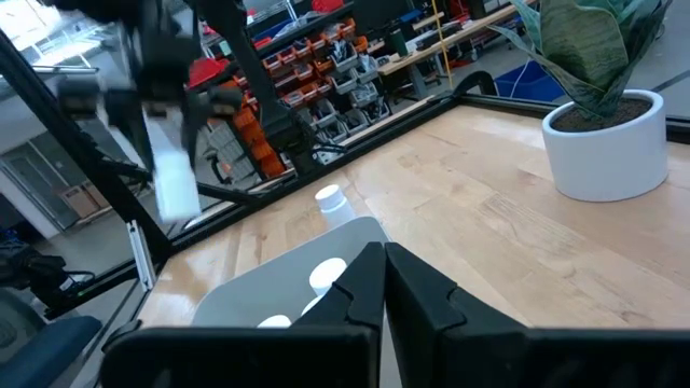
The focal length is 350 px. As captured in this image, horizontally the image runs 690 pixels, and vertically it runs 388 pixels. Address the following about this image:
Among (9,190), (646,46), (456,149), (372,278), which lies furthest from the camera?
(9,190)

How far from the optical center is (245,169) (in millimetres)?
3102

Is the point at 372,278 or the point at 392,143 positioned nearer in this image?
the point at 372,278

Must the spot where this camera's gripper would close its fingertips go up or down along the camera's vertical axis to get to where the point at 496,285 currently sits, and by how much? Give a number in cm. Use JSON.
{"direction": "down", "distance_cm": 6.0}

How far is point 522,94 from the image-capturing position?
276.0 cm

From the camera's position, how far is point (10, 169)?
4389mm

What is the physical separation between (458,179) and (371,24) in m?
2.47

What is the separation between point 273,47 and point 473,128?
207.5 centimetres

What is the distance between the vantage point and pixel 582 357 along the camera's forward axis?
35 mm

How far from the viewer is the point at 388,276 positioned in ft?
0.28

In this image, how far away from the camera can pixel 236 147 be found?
300.6cm

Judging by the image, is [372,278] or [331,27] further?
[331,27]

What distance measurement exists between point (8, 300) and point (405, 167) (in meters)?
2.05

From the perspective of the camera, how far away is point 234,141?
9.812ft

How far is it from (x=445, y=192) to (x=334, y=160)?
1.108ft

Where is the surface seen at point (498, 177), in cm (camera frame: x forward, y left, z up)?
(45.0, -19.7, 2.4)

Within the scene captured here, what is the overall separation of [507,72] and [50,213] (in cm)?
580.4

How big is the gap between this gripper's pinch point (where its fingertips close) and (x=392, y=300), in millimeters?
23

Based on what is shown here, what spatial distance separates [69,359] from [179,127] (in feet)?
5.62

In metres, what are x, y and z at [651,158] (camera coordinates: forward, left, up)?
(0.305, -0.270, 0.032)

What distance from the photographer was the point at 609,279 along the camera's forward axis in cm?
26.1

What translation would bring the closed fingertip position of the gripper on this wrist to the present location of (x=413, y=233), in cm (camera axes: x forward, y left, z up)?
(31.9, -7.1, -2.8)

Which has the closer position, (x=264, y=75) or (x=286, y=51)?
(x=264, y=75)

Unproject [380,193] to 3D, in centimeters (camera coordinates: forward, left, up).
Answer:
(56.7, -5.3, 0.3)

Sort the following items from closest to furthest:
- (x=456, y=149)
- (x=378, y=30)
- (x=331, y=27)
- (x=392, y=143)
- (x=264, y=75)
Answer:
(x=456, y=149)
(x=264, y=75)
(x=392, y=143)
(x=331, y=27)
(x=378, y=30)

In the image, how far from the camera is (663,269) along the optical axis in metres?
0.25

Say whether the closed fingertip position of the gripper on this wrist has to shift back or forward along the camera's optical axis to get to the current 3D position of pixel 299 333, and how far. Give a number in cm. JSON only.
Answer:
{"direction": "back", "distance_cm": 7.5}
